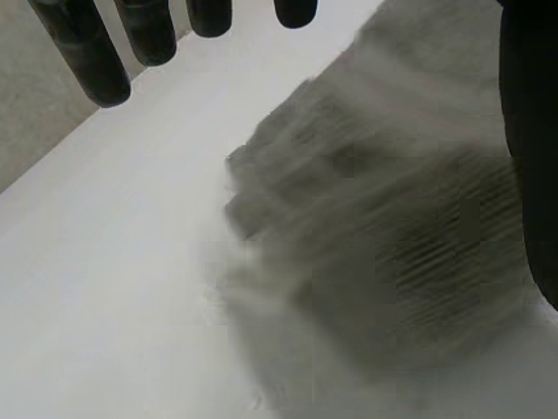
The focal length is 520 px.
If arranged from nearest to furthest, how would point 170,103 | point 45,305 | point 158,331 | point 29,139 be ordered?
point 158,331 < point 45,305 < point 170,103 < point 29,139

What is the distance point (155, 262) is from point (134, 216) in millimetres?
73

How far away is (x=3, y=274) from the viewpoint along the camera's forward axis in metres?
0.44

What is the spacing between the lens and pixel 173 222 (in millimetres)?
324

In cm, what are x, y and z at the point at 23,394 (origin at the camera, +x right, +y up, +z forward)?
(-14.2, -10.3, 29.3)

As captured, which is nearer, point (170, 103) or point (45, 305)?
point (45, 305)

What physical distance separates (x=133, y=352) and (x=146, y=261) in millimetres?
68

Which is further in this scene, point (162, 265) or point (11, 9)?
point (11, 9)

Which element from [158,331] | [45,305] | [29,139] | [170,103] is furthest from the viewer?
[29,139]

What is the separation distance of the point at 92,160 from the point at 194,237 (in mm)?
264

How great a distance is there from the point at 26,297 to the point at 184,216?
150mm

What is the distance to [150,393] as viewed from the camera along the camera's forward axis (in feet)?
0.75

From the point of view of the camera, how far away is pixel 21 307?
0.37 meters

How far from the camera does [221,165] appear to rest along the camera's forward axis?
0.34 metres

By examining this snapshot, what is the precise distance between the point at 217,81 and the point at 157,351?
0.28m

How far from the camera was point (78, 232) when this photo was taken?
0.41 meters

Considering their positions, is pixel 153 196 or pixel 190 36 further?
pixel 190 36

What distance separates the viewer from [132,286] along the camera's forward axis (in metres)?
0.30

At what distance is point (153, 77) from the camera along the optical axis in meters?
0.60

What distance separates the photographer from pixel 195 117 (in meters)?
0.43

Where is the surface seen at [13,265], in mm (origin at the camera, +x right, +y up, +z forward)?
(-221, -47, 443)

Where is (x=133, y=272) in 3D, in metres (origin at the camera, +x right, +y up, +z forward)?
(-0.086, -0.037, 0.312)

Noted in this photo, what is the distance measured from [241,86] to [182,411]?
0.904 feet
